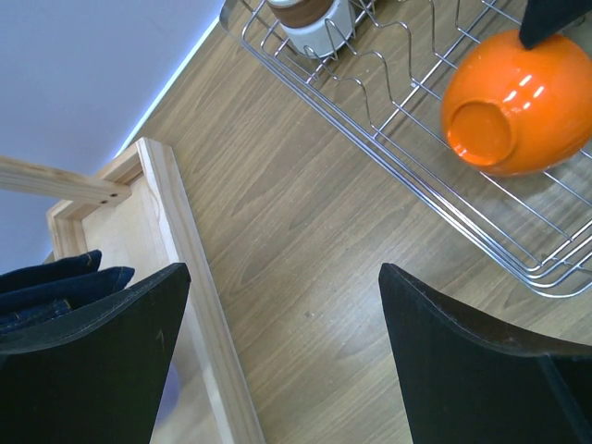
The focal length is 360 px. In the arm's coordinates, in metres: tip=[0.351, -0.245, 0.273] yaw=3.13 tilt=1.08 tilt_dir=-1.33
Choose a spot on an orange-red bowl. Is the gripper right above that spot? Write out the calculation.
Orange-red bowl: at (516, 104)
Spot straight below the gripper: (398, 277)
Gap right in the image ≈ 0.106 m
Gap up in the image ≈ 0.113 m
Image right, in the arm's axes = (cos(yaw), sin(yaw)) = (cos(3.13), sin(3.13)) = (-1.000, 0.012)
Image up, in the arm's axes = (-sin(yaw), cos(yaw)) = (-0.012, -1.000)
Move = gap right × image right + gap up × image up = 0.106 × (-1.000, 0.012) + 0.113 × (-0.012, -1.000) = (-0.107, -0.112) m
Target = tip + move = (0.351, -0.245) + (-0.107, -0.112) = (0.244, -0.357) m
Length of the move = √((-0.107)² + (-0.112)²) = 0.155 m
Lined up (within 0.02 m)? 0.155 ≥ 0.02, so no
